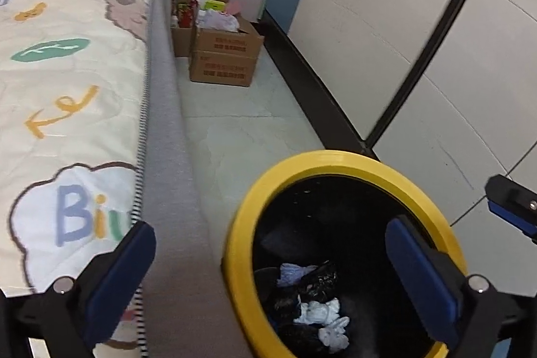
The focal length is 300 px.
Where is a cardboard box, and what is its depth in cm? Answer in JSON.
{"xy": [220, 68], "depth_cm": 124.5}
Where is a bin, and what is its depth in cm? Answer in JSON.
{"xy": [343, 196], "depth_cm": 36.1}
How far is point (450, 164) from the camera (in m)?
0.671
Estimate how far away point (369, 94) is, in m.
0.942
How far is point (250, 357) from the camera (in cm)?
16.3
